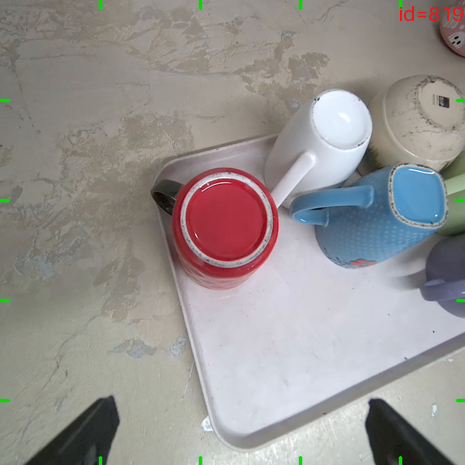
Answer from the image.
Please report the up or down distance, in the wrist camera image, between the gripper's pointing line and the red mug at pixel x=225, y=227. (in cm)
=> Up by 0.6 centimeters.
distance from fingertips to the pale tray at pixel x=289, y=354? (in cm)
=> 18.5 centimeters.
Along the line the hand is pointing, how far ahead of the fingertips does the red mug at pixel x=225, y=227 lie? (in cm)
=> 10.9 centimeters.
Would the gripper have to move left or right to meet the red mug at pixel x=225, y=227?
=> Left.
